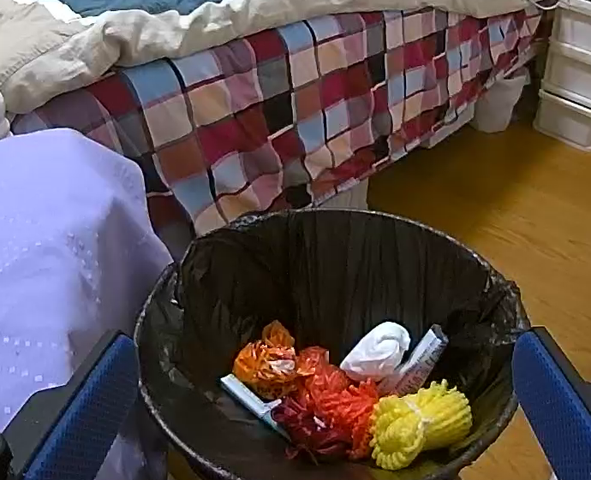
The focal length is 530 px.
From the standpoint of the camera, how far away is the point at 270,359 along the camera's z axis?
1.408 feet

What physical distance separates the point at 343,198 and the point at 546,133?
2.982ft

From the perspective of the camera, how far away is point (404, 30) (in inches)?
38.37

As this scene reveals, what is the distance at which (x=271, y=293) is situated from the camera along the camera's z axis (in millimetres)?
469

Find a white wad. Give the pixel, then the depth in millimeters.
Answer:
(378,346), 418 millimeters

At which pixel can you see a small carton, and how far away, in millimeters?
(425, 355), 408 millimeters

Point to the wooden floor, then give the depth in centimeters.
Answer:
(540, 192), 142.5 centimeters

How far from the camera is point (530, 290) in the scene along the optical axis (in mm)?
1133

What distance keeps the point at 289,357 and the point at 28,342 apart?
0.761 feet

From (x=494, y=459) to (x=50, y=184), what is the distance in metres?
0.819

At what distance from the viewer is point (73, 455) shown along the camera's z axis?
80mm

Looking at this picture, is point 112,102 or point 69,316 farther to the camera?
point 112,102

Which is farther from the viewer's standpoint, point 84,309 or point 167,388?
point 167,388

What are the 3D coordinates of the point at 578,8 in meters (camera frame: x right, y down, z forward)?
(0.888, -0.717, 1.373)

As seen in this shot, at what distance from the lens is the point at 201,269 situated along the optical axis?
416 mm

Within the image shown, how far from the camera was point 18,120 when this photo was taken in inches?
20.23

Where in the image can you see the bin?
(326, 278)

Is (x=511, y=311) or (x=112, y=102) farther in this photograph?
(x=112, y=102)

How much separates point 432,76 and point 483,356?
2.972 ft

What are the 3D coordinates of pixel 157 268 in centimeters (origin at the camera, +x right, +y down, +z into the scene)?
(-11.4, 2.4, 42.5)

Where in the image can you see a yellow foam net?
(420,415)

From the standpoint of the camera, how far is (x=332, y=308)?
466mm
